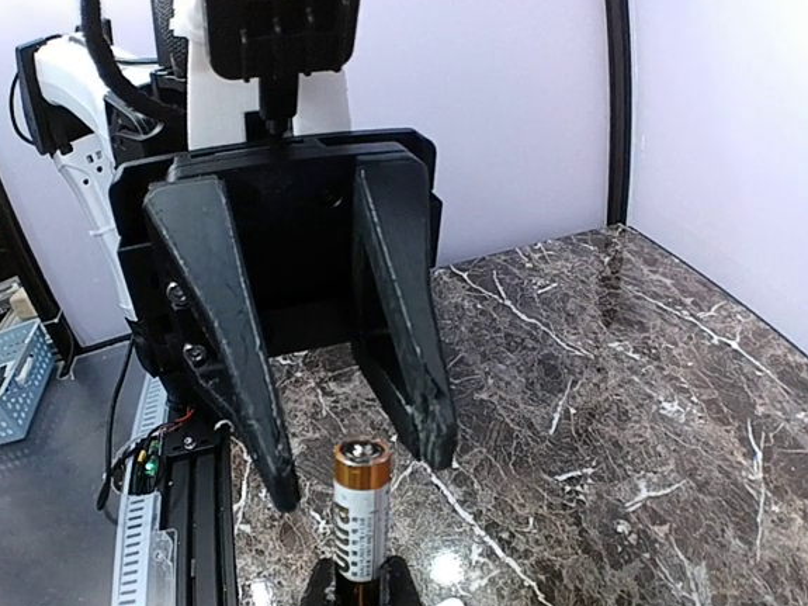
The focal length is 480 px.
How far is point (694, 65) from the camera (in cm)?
51.7
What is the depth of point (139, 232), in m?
0.128
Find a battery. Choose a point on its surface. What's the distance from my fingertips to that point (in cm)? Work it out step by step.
Where the fingertips would meet: at (359, 577), depth ≈ 9.4 cm
Battery: at (363, 461), depth ≈ 8.1 cm
Forward = object depth − fingertip depth = 8.1 − 9.4 = -1.3 cm
Right of the fingertips ≈ 0.1 cm
Down from the fingertips ≈ -3.0 cm
Straight-line distance = √(forward² + right² + down²) = √((-1.3)² + 0.1² + (-3.0)²) = 3.3 cm
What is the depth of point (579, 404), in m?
0.467
